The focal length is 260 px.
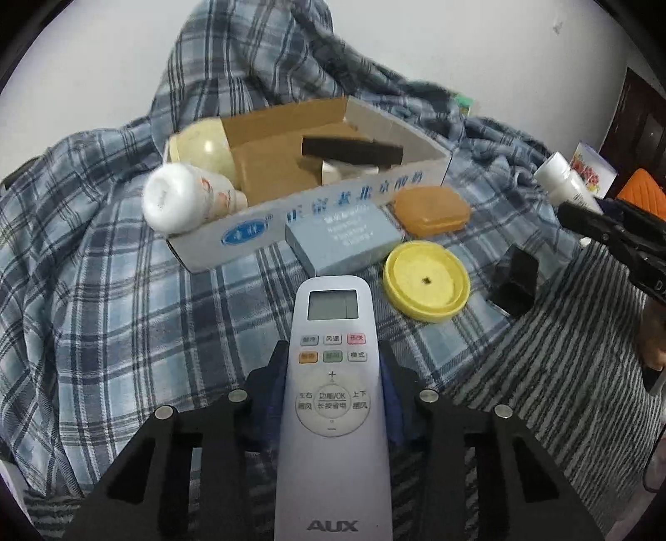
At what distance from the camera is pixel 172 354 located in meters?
0.128

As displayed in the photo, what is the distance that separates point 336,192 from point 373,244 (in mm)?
45

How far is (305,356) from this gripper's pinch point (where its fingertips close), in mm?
26

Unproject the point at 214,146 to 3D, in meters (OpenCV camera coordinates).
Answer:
(-0.086, -0.097, 0.152)

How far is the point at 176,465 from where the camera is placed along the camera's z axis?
4.9 centimetres

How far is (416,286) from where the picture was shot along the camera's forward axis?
154 mm

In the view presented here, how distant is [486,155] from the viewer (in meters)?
0.264

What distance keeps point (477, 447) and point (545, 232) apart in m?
0.249

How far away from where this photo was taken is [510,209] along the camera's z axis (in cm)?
21.5

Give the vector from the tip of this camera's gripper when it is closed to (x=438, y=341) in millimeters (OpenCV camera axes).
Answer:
(63, 1, 9)

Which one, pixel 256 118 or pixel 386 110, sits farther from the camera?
pixel 386 110

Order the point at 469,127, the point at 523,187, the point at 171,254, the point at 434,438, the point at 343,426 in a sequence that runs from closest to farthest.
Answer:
the point at 434,438, the point at 343,426, the point at 171,254, the point at 523,187, the point at 469,127

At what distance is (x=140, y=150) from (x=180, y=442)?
0.320 meters

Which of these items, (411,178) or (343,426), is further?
(411,178)

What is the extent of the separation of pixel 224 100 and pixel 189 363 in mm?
272

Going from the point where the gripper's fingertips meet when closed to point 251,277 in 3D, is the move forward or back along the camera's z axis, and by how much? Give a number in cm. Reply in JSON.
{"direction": "forward", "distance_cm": 3.2}

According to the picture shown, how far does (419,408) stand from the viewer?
74mm

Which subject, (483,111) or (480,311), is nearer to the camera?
(480,311)

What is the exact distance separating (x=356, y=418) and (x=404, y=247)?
0.374ft

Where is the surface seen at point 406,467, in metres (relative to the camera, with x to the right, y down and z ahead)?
(0.036, 0.091, 0.097)

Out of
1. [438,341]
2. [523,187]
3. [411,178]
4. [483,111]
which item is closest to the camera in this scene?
[438,341]

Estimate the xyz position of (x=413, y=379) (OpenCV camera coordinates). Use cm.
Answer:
(3.2, 3.8, 9.1)

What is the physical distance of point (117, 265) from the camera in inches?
6.14

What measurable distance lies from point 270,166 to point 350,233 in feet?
0.455

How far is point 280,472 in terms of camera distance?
73 mm

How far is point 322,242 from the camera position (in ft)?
0.510

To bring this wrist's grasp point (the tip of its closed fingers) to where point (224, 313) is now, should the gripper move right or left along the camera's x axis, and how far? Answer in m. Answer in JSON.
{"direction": "left", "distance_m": 0.066}
